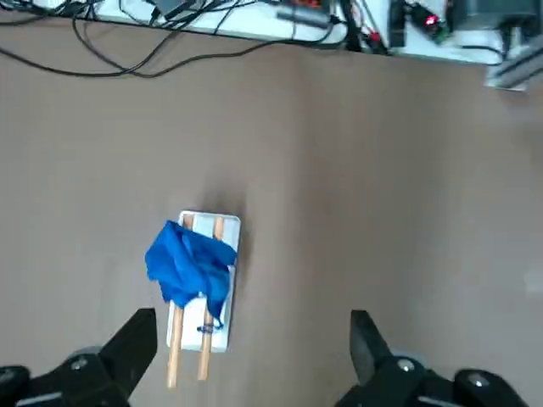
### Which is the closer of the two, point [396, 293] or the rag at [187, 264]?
The rag at [187, 264].

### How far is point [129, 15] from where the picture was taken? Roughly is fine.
Roughly 0.57 metres.

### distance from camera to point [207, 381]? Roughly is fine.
Roughly 0.58 metres.

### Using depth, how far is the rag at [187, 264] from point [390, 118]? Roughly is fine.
Roughly 0.44 metres.

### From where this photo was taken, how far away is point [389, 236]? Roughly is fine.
Roughly 0.60 metres.

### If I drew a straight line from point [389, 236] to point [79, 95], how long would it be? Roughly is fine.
Roughly 0.60 metres.

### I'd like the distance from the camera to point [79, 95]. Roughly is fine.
Roughly 0.57 metres.

